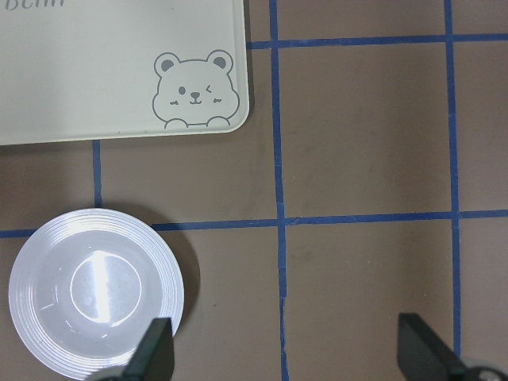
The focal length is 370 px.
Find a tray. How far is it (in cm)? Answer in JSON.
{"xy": [96, 69], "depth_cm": 48.9}
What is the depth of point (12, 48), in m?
0.487
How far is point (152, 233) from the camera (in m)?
0.466
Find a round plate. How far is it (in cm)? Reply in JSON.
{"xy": [94, 274], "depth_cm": 49.1}
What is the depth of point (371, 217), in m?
0.501
